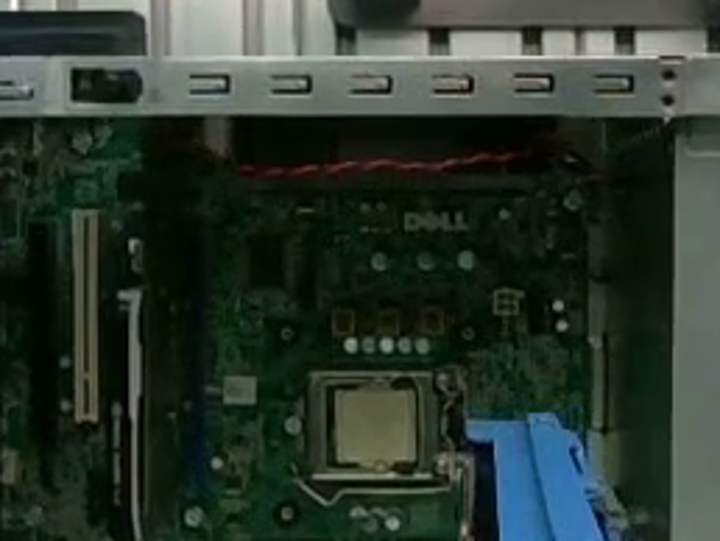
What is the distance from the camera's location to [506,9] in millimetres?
460

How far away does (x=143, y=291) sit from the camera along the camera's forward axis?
397 mm

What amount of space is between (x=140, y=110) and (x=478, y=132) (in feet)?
0.306

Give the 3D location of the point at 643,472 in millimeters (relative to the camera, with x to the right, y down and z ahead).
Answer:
(96, 68, 366)

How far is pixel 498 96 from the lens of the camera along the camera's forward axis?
0.297 meters

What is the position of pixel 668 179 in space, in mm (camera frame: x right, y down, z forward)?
(90, -27, 315)

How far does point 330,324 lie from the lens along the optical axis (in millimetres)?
459

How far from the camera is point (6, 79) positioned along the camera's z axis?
0.308 meters

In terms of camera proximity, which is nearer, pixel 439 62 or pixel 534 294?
pixel 439 62

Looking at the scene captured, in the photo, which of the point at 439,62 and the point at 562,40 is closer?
the point at 439,62

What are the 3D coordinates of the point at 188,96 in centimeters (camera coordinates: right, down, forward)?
(-4.6, -4.7, 30.4)

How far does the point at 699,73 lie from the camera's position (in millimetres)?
293

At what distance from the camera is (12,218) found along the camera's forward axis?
46.9 cm

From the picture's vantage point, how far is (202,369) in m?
0.458

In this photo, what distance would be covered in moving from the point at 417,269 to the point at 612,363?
0.090m

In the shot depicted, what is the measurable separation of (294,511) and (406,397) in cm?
6.7

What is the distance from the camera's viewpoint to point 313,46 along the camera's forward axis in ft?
1.547

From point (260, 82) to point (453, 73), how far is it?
0.052m

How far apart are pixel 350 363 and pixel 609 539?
291 millimetres

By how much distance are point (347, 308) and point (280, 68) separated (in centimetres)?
17.2
